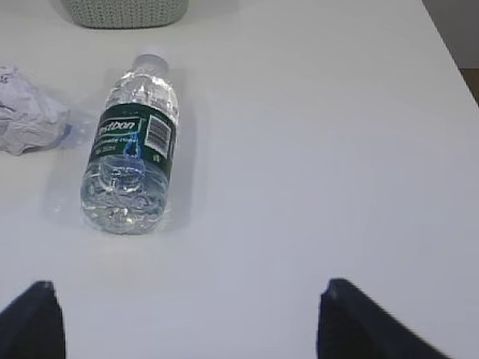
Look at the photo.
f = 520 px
- What's the approach-axis offset to the bottle @ 124,187 from the fingertips? No need to be exact. Tell me briefly.
- Looks like 23 cm.
- sideways offset the bottle @ 124,187 vs gripper
No need to be exact. Tell me briefly.
- 4 cm to the left or so.
